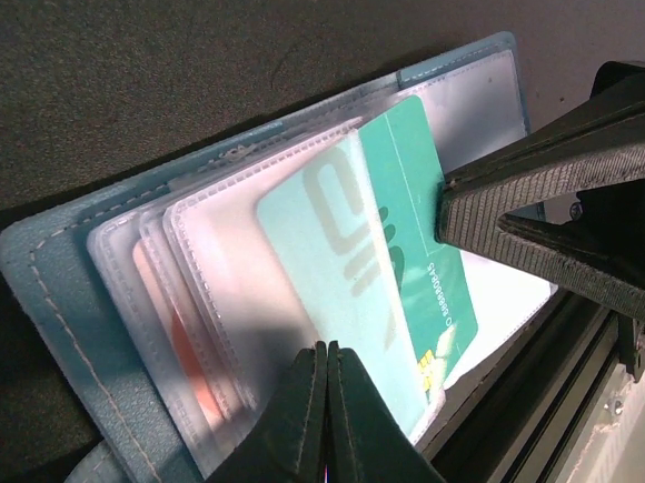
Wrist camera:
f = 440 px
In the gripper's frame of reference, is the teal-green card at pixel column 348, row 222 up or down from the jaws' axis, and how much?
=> up by 2.7cm
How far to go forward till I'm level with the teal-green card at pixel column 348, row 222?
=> roughly 1.8cm
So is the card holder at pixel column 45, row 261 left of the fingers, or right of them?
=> left
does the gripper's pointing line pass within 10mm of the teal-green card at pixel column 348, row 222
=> no
